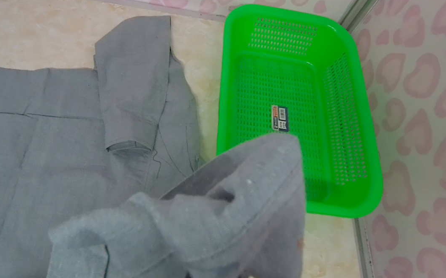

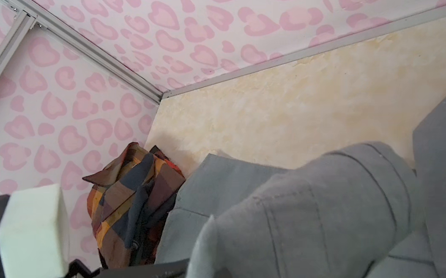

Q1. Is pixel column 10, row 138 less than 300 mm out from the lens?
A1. no

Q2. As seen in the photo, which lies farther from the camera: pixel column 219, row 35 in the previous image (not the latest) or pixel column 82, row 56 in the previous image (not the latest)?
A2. That would be pixel column 219, row 35 in the previous image (not the latest).

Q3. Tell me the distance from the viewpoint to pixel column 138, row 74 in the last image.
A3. 849 mm or so.

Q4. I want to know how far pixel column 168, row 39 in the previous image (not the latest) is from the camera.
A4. 582 mm from the camera.

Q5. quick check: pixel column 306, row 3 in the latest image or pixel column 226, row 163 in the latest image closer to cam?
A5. Pixel column 306, row 3 in the latest image is closer to the camera.

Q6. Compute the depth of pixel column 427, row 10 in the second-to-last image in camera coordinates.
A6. Close to 490 mm.

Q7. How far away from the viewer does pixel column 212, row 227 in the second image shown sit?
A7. 103 mm from the camera.

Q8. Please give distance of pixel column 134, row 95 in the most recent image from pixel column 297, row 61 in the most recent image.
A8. I'd say 548 mm.

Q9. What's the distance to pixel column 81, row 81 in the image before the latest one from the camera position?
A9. Approximately 529 mm.

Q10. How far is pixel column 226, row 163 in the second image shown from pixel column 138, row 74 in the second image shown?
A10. Estimated: 465 mm.

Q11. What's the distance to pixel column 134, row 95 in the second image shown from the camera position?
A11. About 881 mm.

